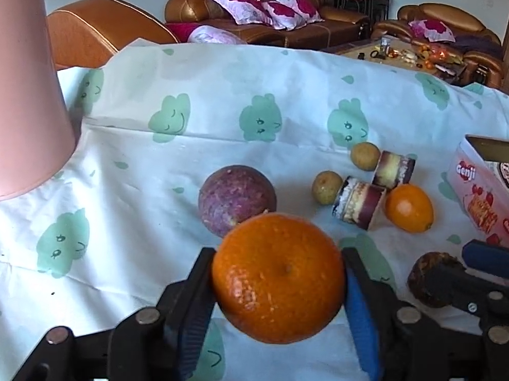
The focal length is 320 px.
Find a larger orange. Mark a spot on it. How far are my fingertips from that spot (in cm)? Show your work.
Where the fingertips would meet: pixel (277, 258), depth ≈ 13.1 cm
Larger orange: pixel (277, 269), depth ≈ 9.4 cm
Ahead = object depth − fingertip depth = 9.4 − 13.1 = -3.7 cm
Right of the fingertips ≈ 0.0 cm
Down from the fingertips ≈ -0.6 cm
Total distance = √(ahead² + right² + down²) = √((-3.7)² + 0.0² + (-0.6)²) = 3.7 cm
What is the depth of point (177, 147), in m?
0.288
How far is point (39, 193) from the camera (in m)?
0.226
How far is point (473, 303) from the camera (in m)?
0.120
